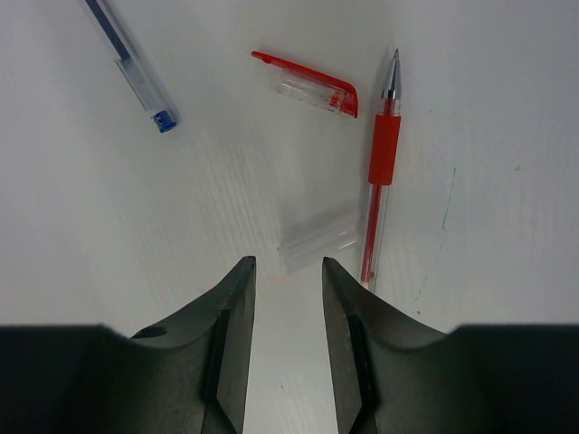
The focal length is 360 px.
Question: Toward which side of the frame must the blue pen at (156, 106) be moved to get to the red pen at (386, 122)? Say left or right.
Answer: right

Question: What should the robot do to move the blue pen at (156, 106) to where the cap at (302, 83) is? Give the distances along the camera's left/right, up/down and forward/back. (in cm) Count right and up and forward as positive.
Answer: (+6.8, +0.6, -1.0)

